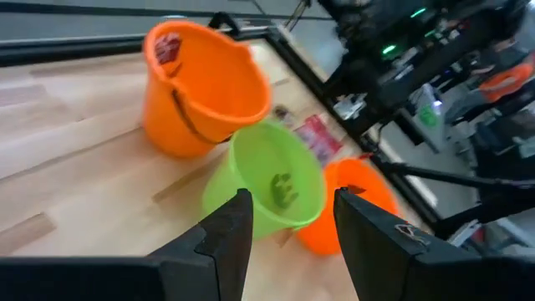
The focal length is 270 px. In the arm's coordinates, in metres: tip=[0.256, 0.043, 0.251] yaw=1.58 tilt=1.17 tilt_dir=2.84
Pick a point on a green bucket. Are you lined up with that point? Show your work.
Green bucket: at (270, 165)
Where the gripper would land if lowered straight down: below the image
Offset right in the image ~ 0.133 m
Offset up in the image ~ 0.208 m
Image right, in the arm's axes = (cos(yaw), sin(yaw)) = (cos(1.58), sin(1.58)) = (-0.009, 1.000)
Image up, in the arm's axes = (-sin(yaw), cos(yaw)) = (-1.000, -0.009)
Move = offset right * image right + offset up * image up = 0.133 * (-0.009, 1.000) + 0.208 * (-1.000, -0.009) = (-0.209, 0.131) m
New position = tip + move = (0.256, 0.043) + (-0.209, 0.131) = (0.047, 0.174) m
Distance to move = sqrt((-0.209)**2 + 0.131**2) = 0.247 m
Lined up (within 0.02 m)? 0.247 >= 0.02, so no
